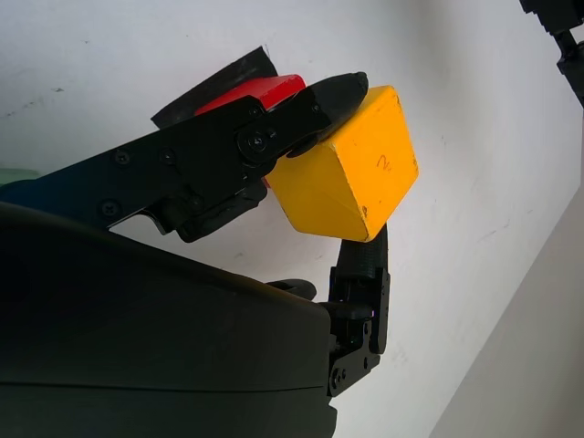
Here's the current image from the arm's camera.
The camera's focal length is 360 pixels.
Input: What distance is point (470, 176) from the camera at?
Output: 18.2 inches
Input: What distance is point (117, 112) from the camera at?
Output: 7.2 inches
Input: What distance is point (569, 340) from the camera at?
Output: 24.6 inches
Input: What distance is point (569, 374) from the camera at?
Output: 23.5 inches
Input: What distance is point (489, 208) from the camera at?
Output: 20.6 inches
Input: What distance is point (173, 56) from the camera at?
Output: 7.7 inches
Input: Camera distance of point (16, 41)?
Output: 6.0 inches
